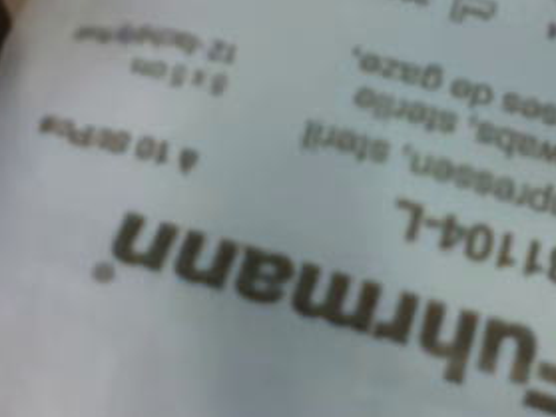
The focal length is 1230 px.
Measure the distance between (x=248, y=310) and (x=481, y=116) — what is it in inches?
0.97

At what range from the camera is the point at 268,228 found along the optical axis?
0.095m

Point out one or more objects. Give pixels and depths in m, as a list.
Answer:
- flat white sealed packet [357, 298]: 0.093 m

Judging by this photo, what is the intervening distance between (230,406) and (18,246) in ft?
0.068

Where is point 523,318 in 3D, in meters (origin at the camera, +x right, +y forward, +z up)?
(0.019, 0.092, -0.008)

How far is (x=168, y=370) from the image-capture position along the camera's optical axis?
0.093 m

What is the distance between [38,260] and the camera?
0.096 metres

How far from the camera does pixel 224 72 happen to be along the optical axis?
101 millimetres

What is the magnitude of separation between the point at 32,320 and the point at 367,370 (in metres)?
0.025

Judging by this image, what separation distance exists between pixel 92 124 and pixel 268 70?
15 mm

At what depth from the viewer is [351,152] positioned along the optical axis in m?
0.097

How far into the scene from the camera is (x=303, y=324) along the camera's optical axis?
93 millimetres

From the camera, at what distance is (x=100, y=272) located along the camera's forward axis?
0.312ft

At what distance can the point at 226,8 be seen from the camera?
0.104 metres

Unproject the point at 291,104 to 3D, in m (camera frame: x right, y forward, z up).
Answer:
(0.001, 0.099, 0.008)
